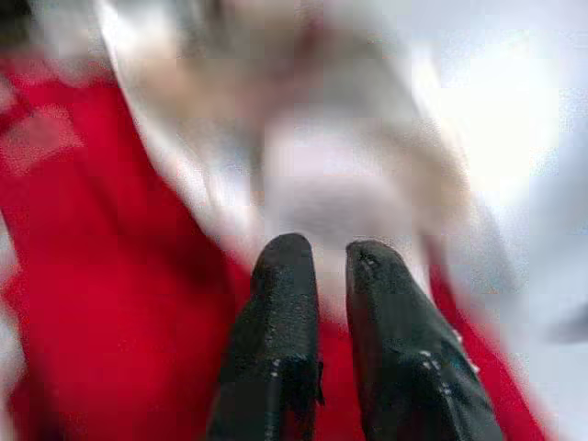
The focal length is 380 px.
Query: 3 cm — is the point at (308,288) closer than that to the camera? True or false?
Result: False.
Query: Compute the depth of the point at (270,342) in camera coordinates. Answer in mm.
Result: Maybe 59 mm.
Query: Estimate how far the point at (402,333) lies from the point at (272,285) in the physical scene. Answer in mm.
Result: Close to 25 mm.
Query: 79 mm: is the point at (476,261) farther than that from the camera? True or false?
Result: True.
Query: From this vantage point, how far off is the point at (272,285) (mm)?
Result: It's about 71 mm away.
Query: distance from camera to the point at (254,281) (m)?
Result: Its depth is about 0.078 m.
